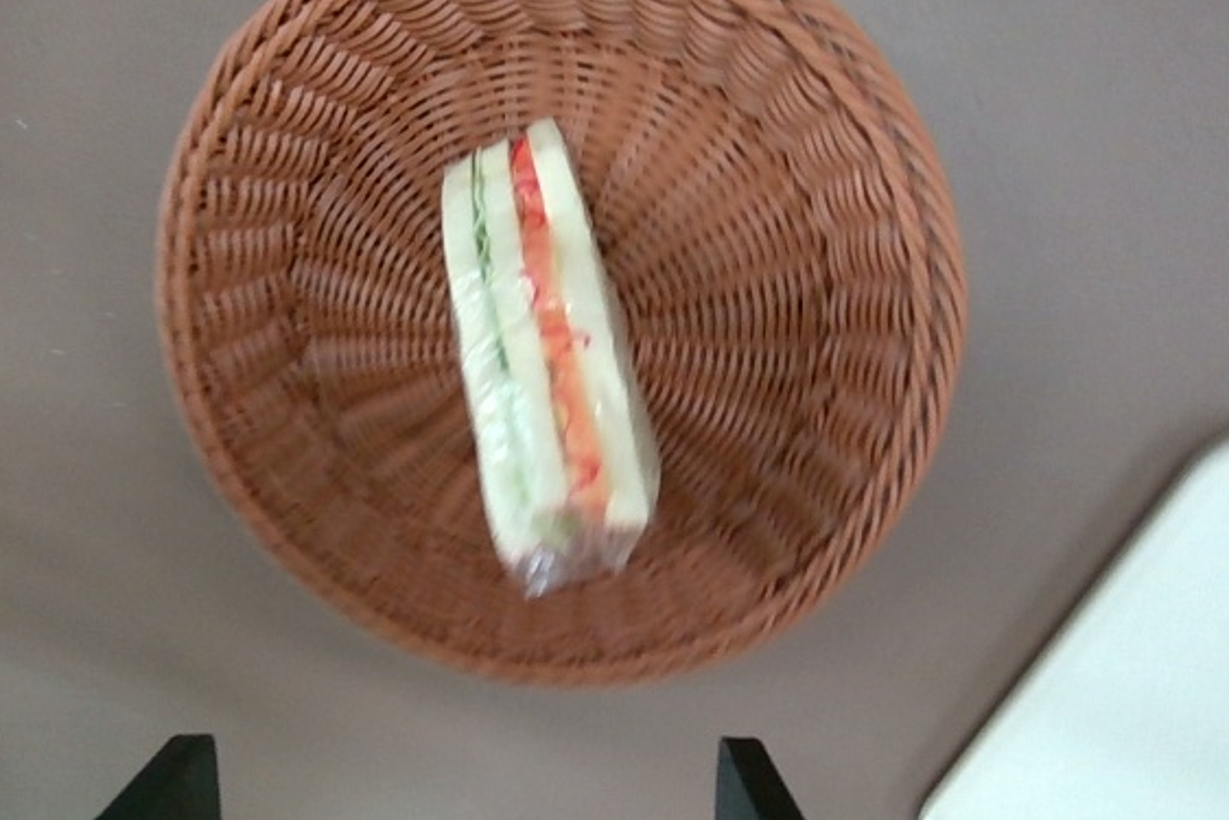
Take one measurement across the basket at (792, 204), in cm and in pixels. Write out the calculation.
True size: about 28.9 cm
Edges: (160, 312), (963, 312)
Size in the image = 963 - 160 = 803 px
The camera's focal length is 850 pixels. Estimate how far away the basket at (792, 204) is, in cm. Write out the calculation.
Depth = focal length * true size / size in the image = 850 * 28.9 / 803 = 30.6 cm
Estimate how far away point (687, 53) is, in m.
0.293
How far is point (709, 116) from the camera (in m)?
0.307
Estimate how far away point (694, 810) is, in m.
0.456
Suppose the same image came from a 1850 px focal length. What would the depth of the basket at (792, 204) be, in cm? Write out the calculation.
Depth = focal length * true size / size in the image = 1850 * 28.9 / 803 = 66.6 cm
